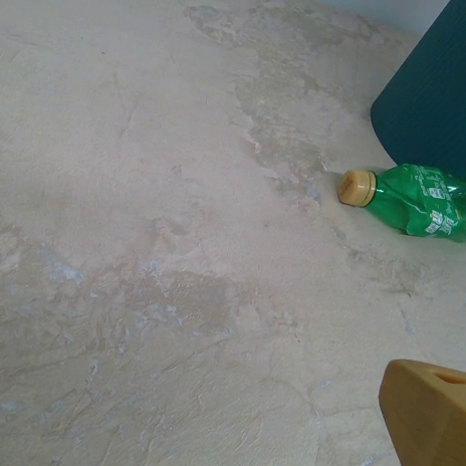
Distance the end effector must still advance to draw even with the green bottle at (422, 201)? (in m) -> 0.241
How much lateral travel brings the tool tip in line with the green bottle at (422, 201)? (in m) Use signs: + is left. -> -0.203
